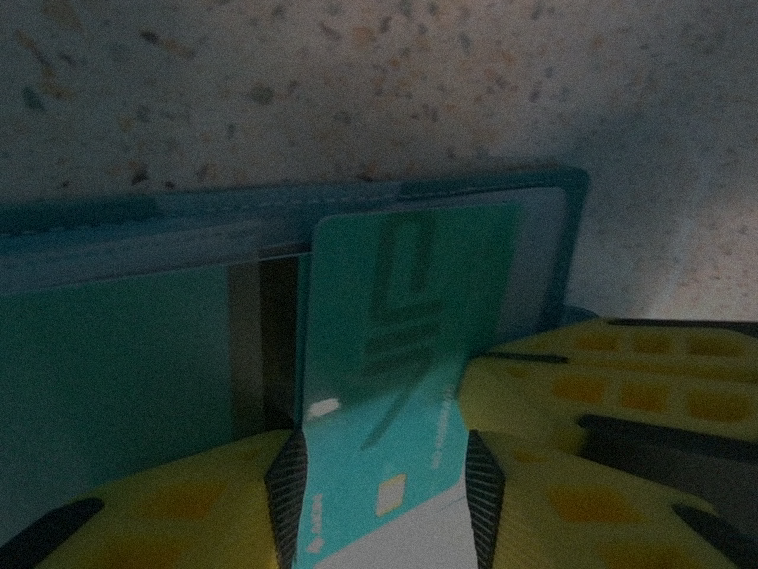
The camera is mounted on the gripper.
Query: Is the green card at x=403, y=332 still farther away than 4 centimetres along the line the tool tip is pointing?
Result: no
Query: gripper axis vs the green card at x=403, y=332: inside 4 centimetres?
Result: yes
